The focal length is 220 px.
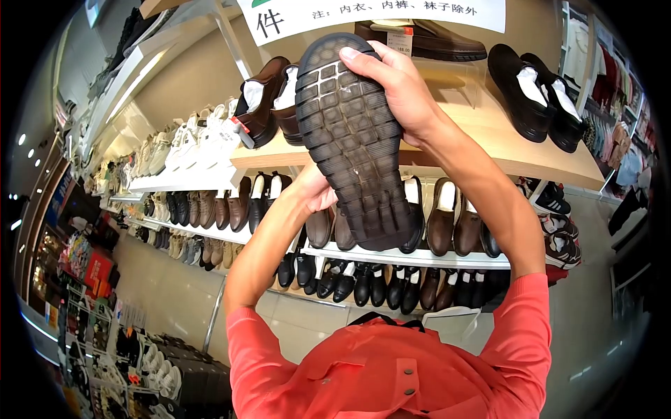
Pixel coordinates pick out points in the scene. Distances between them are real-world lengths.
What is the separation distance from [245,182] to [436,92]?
88.5 centimetres

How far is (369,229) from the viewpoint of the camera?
0.854 ft

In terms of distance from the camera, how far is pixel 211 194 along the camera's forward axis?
96.3 cm

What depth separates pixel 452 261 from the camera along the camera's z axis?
659 mm

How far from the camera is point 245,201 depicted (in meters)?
0.95

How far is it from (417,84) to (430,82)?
1.232 ft

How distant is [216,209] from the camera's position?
0.98 meters

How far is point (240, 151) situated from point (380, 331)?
48.6cm

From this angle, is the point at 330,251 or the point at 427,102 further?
the point at 330,251

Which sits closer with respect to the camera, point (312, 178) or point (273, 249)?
point (312, 178)

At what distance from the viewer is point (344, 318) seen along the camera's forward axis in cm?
156.9

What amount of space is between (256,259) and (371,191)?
19.8cm

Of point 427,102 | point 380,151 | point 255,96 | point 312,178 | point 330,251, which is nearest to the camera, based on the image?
point 427,102

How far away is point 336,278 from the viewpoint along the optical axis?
1.25 meters

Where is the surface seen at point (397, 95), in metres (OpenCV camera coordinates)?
(0.049, -0.098, 0.151)

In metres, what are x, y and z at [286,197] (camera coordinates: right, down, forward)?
(-0.069, -0.024, 0.287)

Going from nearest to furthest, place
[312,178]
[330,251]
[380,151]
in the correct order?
[380,151] < [312,178] < [330,251]

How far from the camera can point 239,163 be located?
42.5 centimetres

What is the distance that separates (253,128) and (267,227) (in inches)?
8.29

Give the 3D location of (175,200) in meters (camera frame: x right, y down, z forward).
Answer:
(-0.968, -0.092, 1.019)

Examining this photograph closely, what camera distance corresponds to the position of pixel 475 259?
651 mm

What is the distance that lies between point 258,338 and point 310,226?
0.55m
